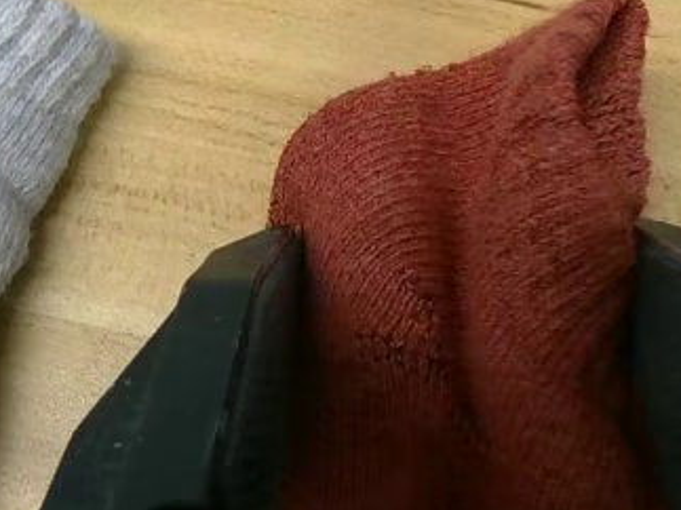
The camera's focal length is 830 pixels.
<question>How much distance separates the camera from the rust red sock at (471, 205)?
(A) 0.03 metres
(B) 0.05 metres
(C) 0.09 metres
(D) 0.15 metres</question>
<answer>C</answer>
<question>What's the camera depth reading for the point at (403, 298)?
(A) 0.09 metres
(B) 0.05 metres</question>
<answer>A</answer>
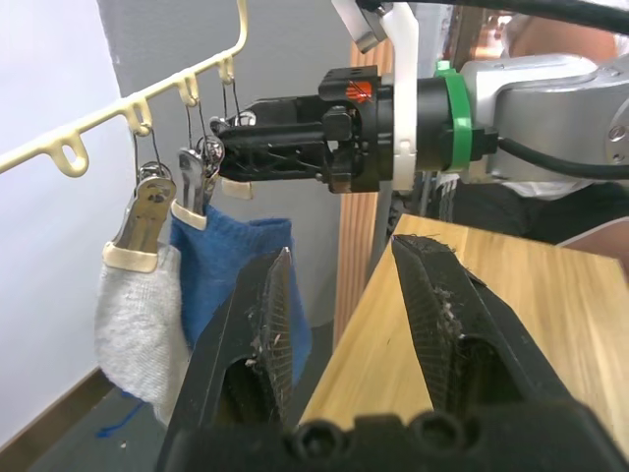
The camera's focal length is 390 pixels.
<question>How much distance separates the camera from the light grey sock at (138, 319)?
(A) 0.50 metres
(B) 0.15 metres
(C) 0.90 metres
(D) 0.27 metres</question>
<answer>B</answer>
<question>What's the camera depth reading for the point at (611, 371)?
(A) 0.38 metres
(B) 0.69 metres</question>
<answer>A</answer>
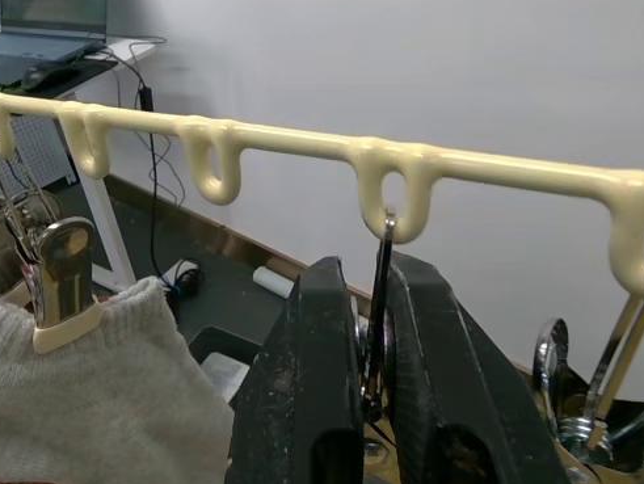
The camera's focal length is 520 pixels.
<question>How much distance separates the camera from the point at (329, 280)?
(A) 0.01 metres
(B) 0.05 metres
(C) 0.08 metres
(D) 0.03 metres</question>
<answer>C</answer>
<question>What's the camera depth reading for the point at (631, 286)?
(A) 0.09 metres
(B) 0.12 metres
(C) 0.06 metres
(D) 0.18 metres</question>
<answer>A</answer>
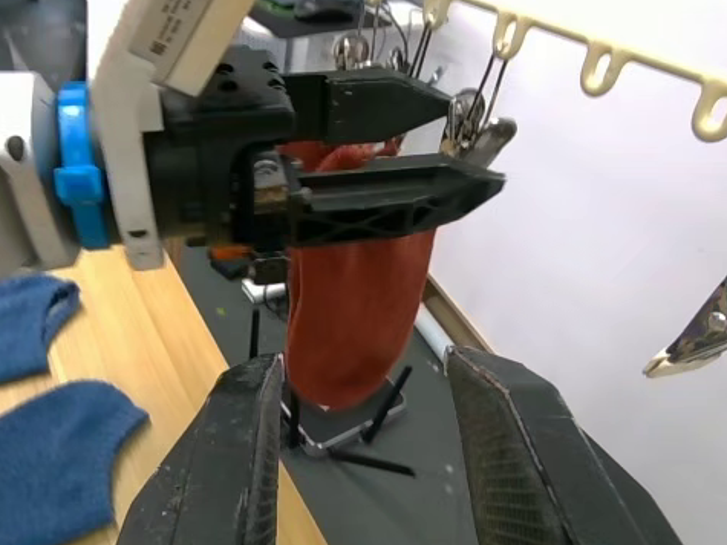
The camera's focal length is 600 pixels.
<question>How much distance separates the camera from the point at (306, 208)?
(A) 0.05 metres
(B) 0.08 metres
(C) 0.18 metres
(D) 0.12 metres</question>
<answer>C</answer>
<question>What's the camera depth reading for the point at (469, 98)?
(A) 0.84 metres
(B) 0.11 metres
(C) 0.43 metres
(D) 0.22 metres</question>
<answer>D</answer>
